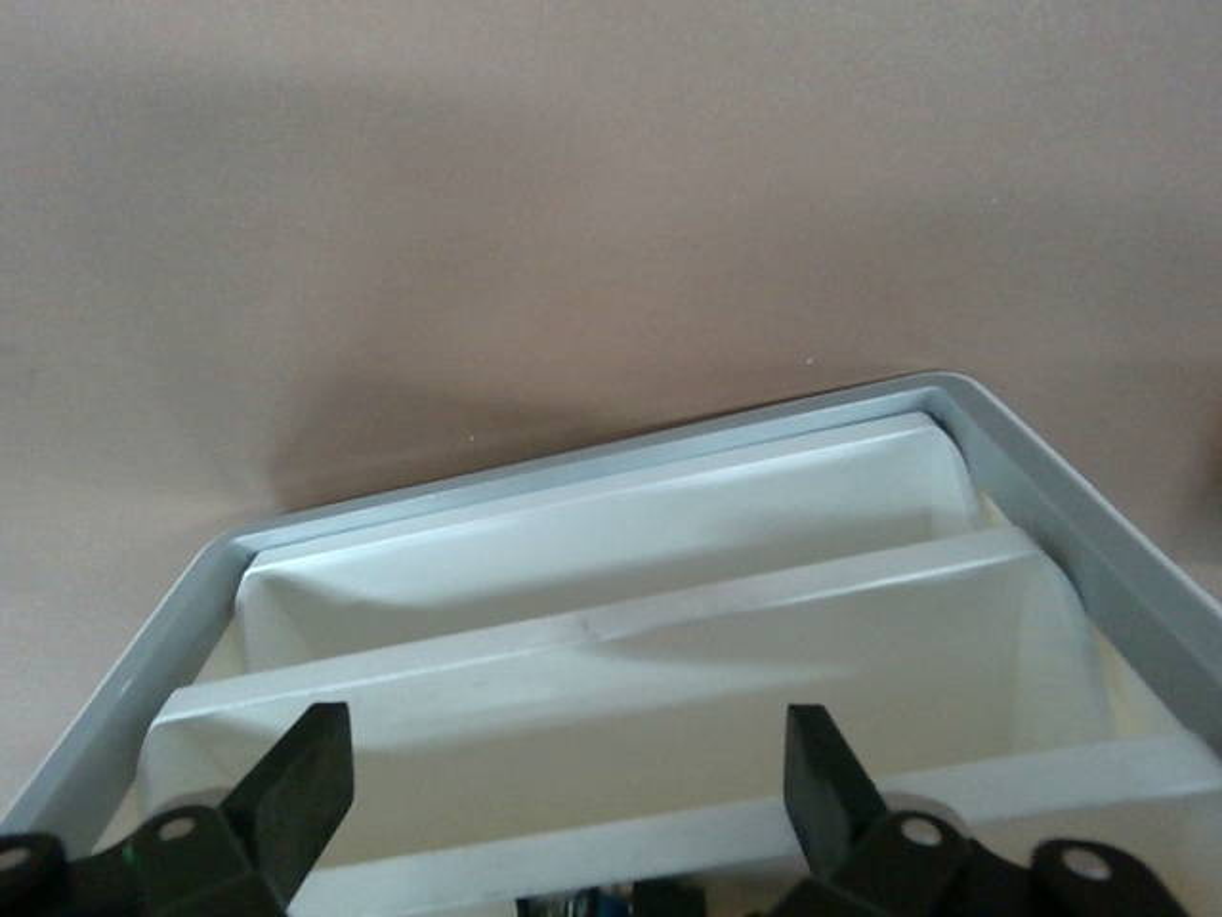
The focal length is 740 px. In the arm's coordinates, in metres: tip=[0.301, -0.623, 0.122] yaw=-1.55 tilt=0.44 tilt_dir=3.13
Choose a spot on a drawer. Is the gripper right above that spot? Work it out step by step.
Drawer: pixel (631, 631)
Spot straight below the gripper: (579, 627)
Error right in the image ~ 0.014 m
Error up in the image ~ 0.001 m
Image right, in the arm's axes = (cos(yaw), sin(yaw)) = (cos(-1.55), sin(-1.55)) = (0.021, -1.000)
Image up, in the arm's axes = (-sin(yaw), cos(yaw)) = (1.000, 0.021)
Move = error right * image right + error up * image up = 0.014 * (0.021, -1.000) + 0.001 * (1.000, 0.021) = (0.001, -0.014) m
Target = tip + move = (0.301, -0.623) + (0.001, -0.014) = (0.302, -0.637) m
Length of the move = sqrt(0.001**2 + (-0.014)**2) = 0.014 m
Lined up (within 0.02 m)? 0.014 < 0.02, so yes
